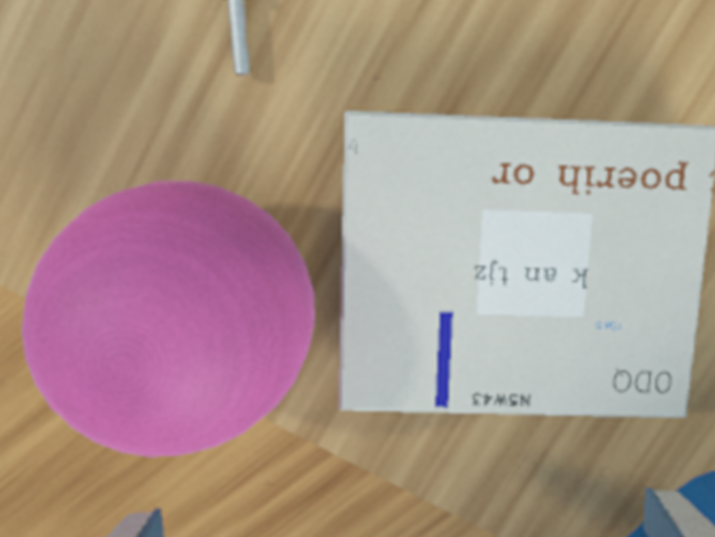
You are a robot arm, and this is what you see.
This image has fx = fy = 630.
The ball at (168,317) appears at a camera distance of 11 centimeters.
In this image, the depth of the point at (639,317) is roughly 14 centimeters.
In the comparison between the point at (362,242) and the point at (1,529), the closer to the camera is the point at (362,242).
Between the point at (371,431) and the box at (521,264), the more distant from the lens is the point at (371,431).
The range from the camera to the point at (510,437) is 17 centimeters.
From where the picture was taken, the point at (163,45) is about 15 centimeters away.
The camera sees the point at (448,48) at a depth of 15 centimeters.
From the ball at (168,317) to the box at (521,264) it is 8 centimeters.
